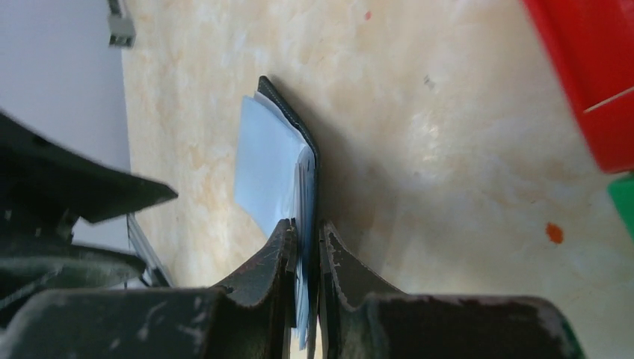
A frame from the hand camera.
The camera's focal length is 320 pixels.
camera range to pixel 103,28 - 55.0 cm
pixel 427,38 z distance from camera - 13.5 cm
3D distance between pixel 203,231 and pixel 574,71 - 35.9 cm
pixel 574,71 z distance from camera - 7.4 cm
